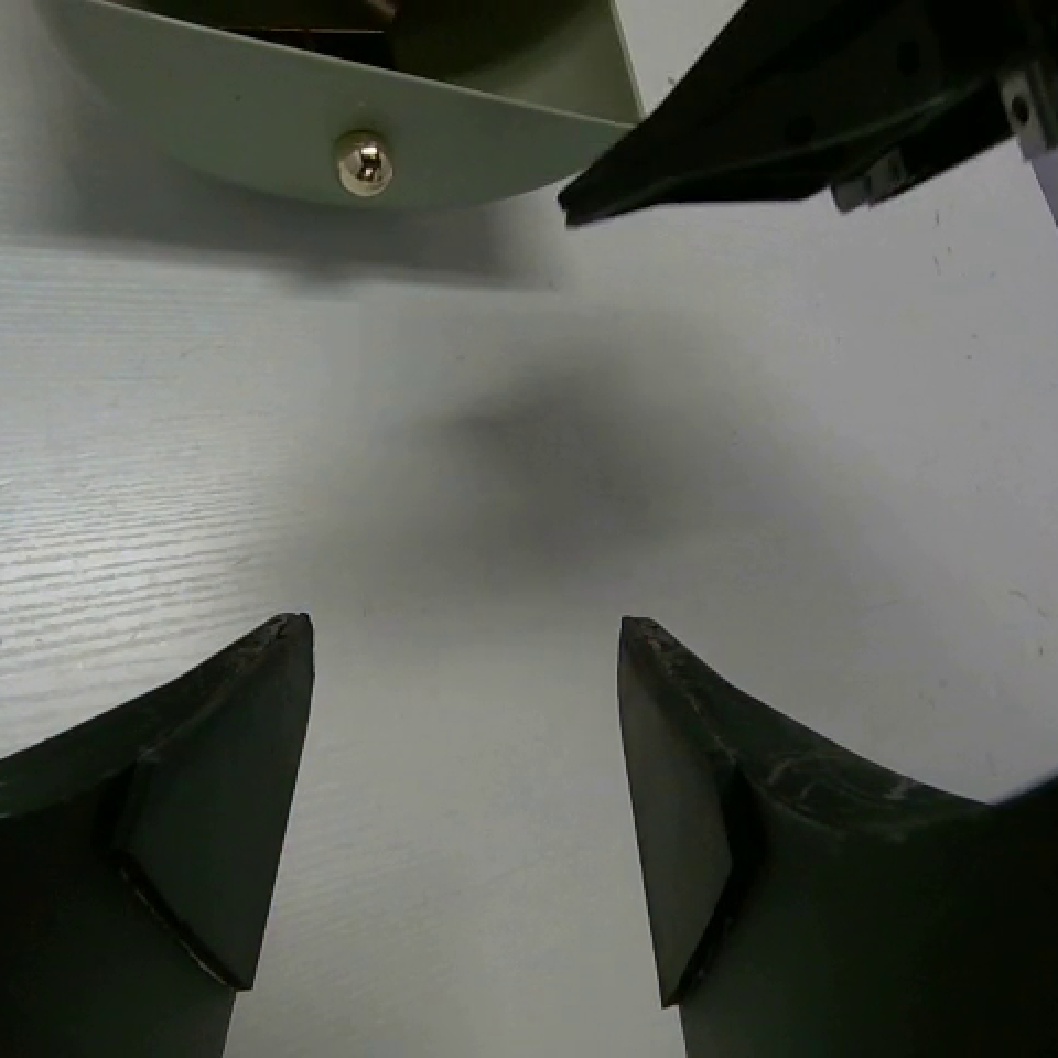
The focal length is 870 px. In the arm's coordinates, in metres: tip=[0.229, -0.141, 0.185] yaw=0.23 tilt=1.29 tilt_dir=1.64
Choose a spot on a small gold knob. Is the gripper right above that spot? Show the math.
Small gold knob: at (364, 164)
Where the gripper would land: (232, 744)
Offset right in the picture ≈ 0.008 m
Offset up in the picture ≈ 0.192 m
Picture right, in the arm's axes = (cos(yaw), sin(yaw)) = (cos(0.23), sin(0.23)) = (0.974, 0.228)
Picture up, in the arm's axes = (-sin(yaw), cos(yaw)) = (-0.228, 0.974)
Move = offset right * picture right + offset up * picture up = 0.008 * (0.974, 0.228) + 0.192 * (-0.228, 0.974) = (-0.036, 0.189) m
Target = tip + move = (0.229, -0.141) + (-0.036, 0.189) = (0.193, 0.048) m
Length of the move = sqrt((-0.036)^2 + 0.189^2) = 0.192 m
Lined up (within 0.02 m)? 0.192 >= 0.02, so no
